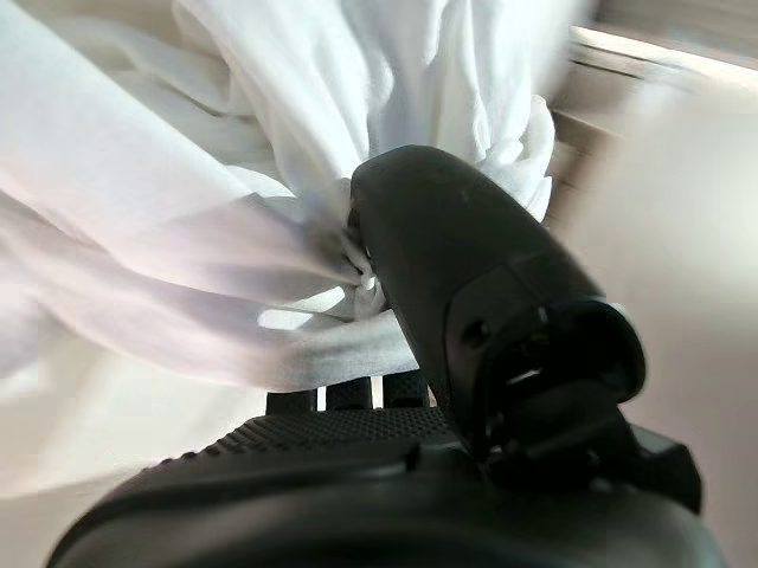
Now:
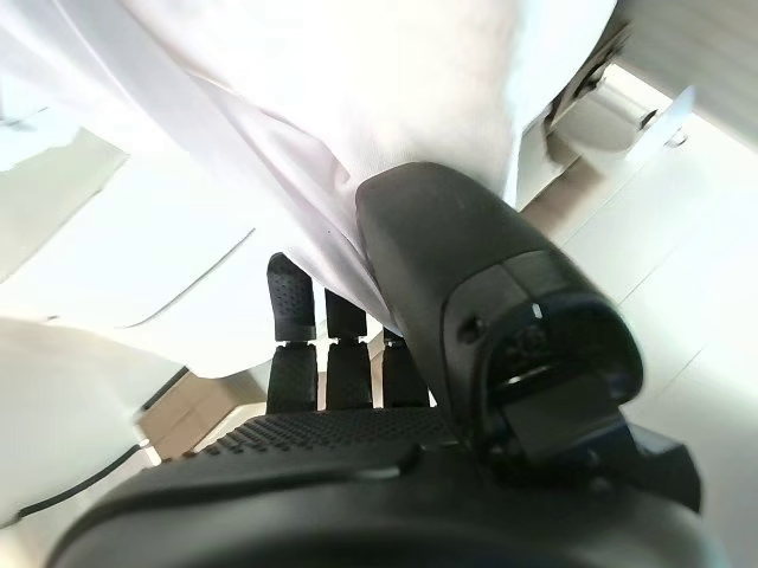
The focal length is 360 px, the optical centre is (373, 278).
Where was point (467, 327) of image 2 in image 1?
on the gripper
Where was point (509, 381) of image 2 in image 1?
on the gripper
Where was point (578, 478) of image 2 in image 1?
on the gripper
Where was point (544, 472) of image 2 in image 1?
on the gripper
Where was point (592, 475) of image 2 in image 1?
on the gripper
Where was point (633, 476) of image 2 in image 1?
on the gripper
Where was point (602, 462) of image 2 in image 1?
on the gripper
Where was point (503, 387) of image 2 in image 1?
on the gripper
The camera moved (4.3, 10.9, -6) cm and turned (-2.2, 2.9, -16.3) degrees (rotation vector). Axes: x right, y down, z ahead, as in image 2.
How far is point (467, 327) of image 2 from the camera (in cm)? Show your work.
Same point in image 1: it moves with the camera, so can't triangulate
Depth by eye: about 5.2 cm
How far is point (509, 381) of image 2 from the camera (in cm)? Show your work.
Same point in image 1: it moves with the camera, so can't triangulate
Depth by eye: about 5.1 cm
